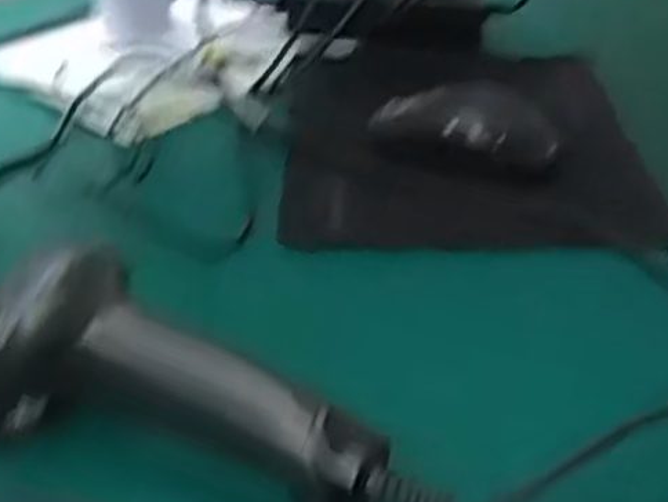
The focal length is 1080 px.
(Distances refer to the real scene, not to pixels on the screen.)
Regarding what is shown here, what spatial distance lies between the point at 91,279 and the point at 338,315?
0.599ft

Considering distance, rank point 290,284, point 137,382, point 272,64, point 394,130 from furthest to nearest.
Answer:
point 272,64 → point 394,130 → point 290,284 → point 137,382

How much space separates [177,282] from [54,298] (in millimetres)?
159

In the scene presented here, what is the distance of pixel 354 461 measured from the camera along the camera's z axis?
1.182 feet

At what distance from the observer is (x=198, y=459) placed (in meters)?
0.40

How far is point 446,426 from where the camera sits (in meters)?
0.56

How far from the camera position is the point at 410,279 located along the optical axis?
545mm

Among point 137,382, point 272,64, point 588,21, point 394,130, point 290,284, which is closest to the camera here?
point 137,382

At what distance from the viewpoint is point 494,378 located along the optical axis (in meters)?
0.55

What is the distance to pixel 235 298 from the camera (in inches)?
21.66

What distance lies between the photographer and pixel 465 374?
549 millimetres

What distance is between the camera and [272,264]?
21.53 inches

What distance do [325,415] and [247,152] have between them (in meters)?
0.29

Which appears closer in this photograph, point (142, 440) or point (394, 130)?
point (142, 440)

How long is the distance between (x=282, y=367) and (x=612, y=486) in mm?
223

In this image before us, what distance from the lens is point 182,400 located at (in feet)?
1.26

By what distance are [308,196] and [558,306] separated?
0.15 m

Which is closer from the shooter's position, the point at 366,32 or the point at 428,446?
the point at 428,446

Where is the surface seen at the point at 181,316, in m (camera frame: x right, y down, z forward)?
(-0.077, 0.033, 0.557)

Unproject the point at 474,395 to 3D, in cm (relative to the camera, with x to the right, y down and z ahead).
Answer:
(7.2, 7.4, 55.2)

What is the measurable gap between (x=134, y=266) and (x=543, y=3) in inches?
24.48

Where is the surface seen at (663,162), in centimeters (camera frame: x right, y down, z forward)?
(40.8, -11.0, 131.7)
